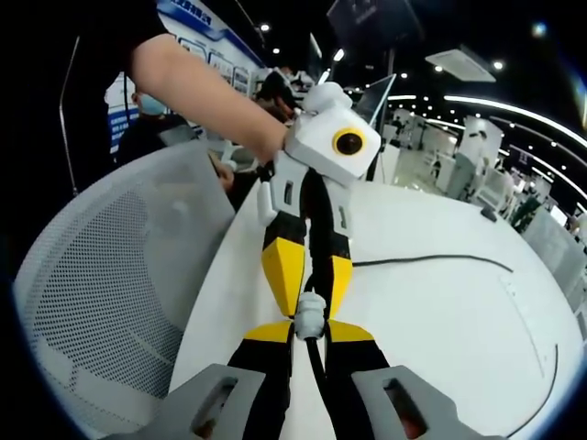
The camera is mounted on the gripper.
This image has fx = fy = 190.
Along the camera's viewing axis, the spot at pixel (x=445, y=133) is 149.8 inches out.
In this image, the depth of the spot at pixel (x=284, y=152) is roughly 6.7 inches.
The direct distance between the spot at pixel (x=445, y=133) and the spot at pixel (x=211, y=346) works out to 241.6 inches.
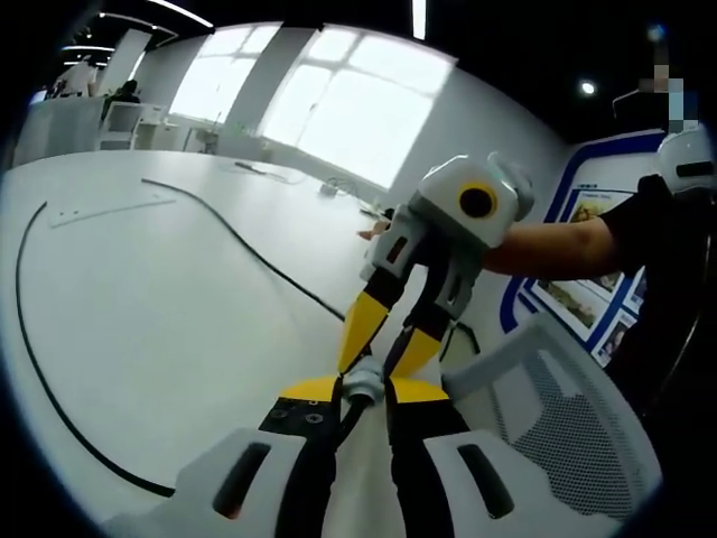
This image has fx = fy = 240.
Along the camera's viewing axis, the spot at pixel (x=477, y=83) is 64.9 inches out.
In this image, the depth of the spot at pixel (x=222, y=94) is roughly 87.5 inches.
The direct distance between the spot at pixel (x=328, y=186) and the spot at pixel (x=222, y=94) works out to 113.4 inches.
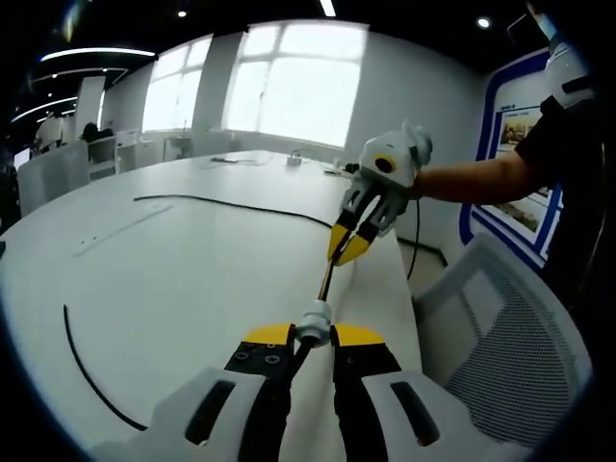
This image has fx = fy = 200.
Along the camera's viewing axis, the spot at pixel (x=241, y=100) is 88.8 inches out.
In this image, the depth of the spot at pixel (x=279, y=111) is roughly 86.9 inches.
The direct distance between the spot at pixel (x=342, y=73) and the spot at pixel (x=241, y=100) works out to 54.9 inches.
